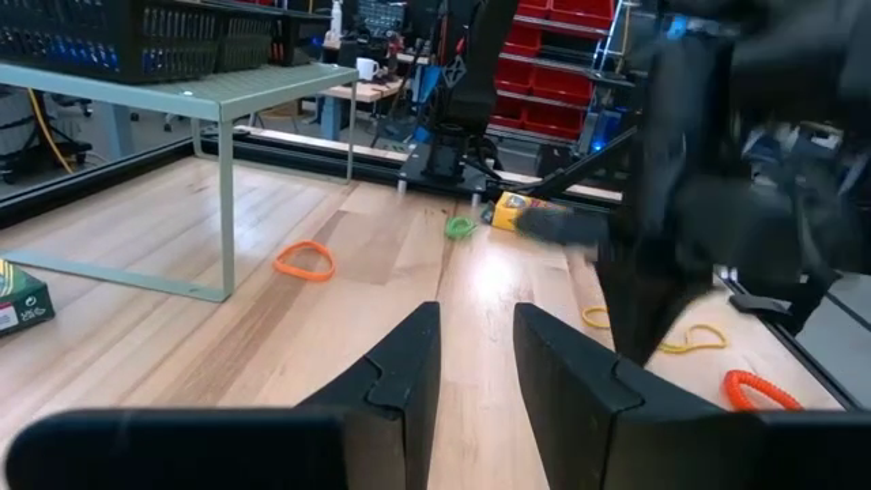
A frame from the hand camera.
**Question:** Which way, left or right, should you tell someone standing in front of the camera and facing it to turn so the box at (25, 301) is straight ahead?
**Answer:** Right.

**Question:** To set a cup down as far from the box at (25, 301) as possible, which side of the image should it go on, left or right?
**Answer:** Right.

